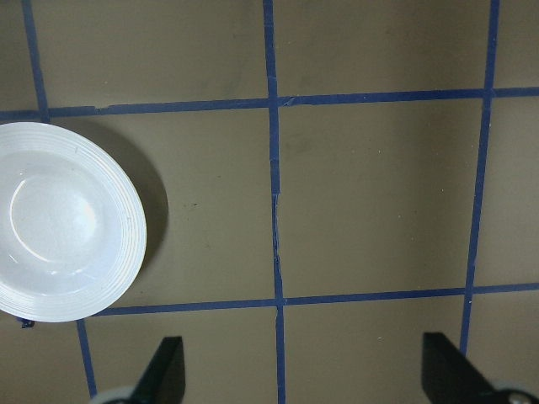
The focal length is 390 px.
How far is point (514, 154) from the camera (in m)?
0.45
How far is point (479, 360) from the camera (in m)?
0.52
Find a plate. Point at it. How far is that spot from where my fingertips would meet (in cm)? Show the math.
Where the fingertips would meet: at (300, 342), depth ≈ 16.0 cm
Plate: at (73, 223), depth ≈ 44.0 cm
Forward = object depth - fingertip depth = 44.0 - 16.0 = 28.0 cm
Right of the fingertips ≈ -23.4 cm
Down from the fingertips ≈ -3.4 cm
Distance = √(forward² + right² + down²) = √(28.0² + (-23.4)² + (-3.4)²) = 36.6 cm
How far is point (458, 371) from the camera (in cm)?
11.8
